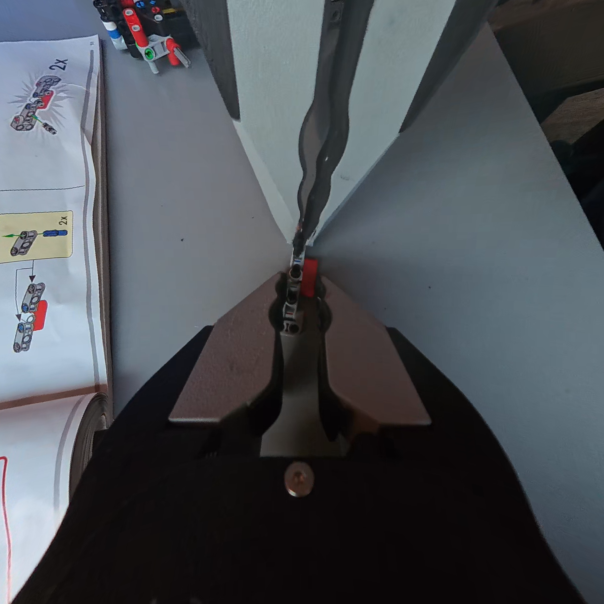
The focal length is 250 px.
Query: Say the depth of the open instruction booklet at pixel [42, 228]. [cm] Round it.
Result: 14 centimeters.
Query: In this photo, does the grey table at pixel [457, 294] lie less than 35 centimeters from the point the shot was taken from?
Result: Yes.
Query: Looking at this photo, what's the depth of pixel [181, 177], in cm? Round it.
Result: 17 centimeters.
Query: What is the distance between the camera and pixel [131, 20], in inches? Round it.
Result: 6 inches.
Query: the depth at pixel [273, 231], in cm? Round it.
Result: 16 centimeters.
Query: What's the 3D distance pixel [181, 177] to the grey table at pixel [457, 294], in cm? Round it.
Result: 19 centimeters.
